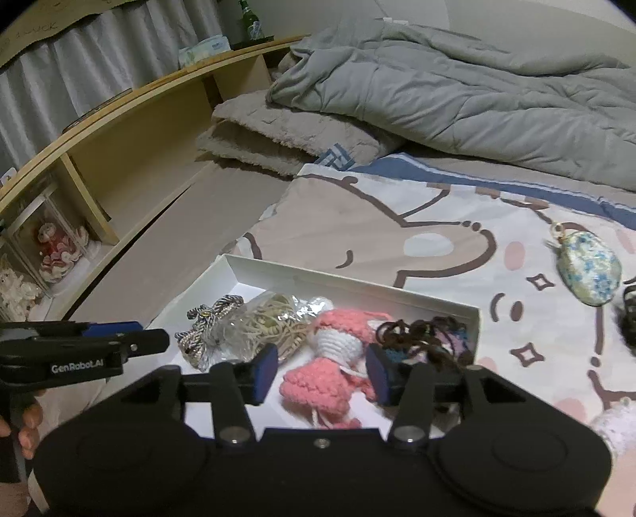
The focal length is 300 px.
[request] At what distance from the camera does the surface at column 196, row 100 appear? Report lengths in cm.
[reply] 85.4
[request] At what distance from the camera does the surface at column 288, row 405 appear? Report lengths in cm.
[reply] 25.3
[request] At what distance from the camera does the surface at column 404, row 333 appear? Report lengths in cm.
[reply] 23.0
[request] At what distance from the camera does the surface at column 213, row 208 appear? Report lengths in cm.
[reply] 58.9
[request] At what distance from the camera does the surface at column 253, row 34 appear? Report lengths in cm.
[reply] 86.8
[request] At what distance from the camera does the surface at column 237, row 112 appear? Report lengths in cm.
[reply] 58.6
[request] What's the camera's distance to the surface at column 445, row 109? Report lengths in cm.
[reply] 47.6
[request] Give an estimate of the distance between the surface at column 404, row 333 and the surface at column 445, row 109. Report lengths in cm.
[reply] 47.7
